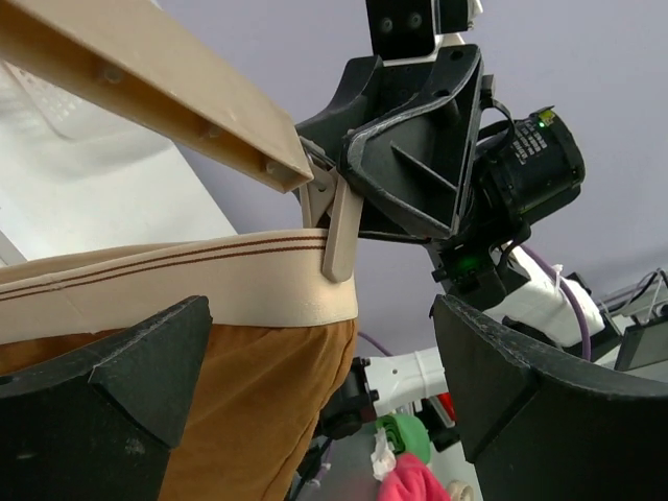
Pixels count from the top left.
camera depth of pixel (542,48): 609 mm
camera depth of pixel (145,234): 501 mm
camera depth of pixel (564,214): 717 mm
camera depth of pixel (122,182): 505 mm
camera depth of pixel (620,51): 604 mm
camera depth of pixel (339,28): 619 mm
